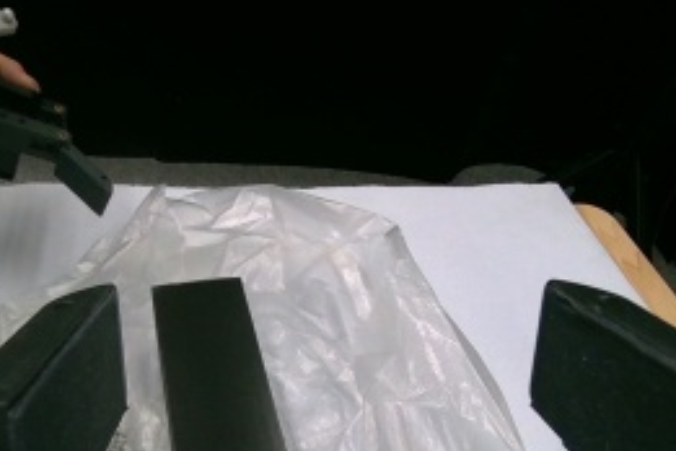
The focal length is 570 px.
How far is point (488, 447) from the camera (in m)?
0.229
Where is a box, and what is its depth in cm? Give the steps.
Position in the image: (226, 431)
Endpoints: (171, 445), (279, 429)
Span in pixels = √((279 - 171)² + (445 - 429)²) = 109 px
Real span ≈ 4.6 cm
Depth = focal length · real span / span in pixels = 570 · 4.6 / 109 = 24.1 cm
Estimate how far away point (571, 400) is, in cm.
8.7
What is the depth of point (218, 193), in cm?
32.7
